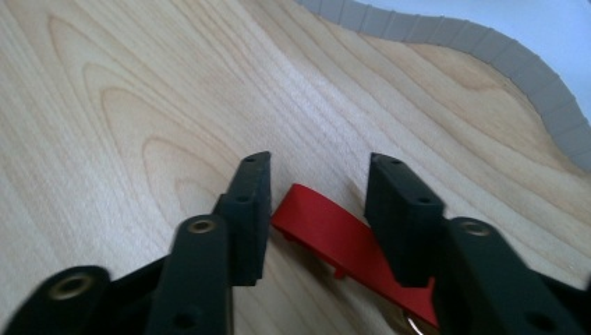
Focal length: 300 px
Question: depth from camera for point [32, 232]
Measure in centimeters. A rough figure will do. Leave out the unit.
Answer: 10

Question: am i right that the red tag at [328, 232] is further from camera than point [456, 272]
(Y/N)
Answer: Y.

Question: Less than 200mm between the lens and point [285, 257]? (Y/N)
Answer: Y.

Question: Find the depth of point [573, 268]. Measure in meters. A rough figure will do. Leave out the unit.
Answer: 0.11

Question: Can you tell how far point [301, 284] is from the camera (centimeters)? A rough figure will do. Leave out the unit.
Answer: 10

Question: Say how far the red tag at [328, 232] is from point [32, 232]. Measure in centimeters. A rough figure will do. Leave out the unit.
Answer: 10

